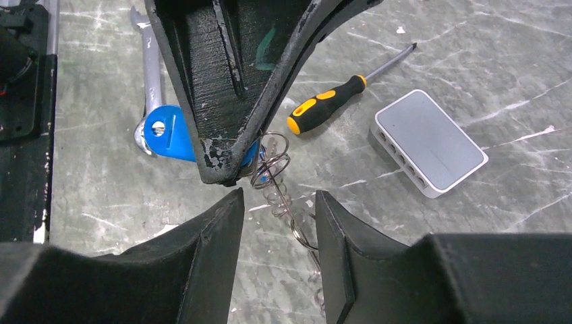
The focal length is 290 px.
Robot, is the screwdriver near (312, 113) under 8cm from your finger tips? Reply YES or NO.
NO
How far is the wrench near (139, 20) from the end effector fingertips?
0.364m
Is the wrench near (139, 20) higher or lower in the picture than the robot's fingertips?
higher
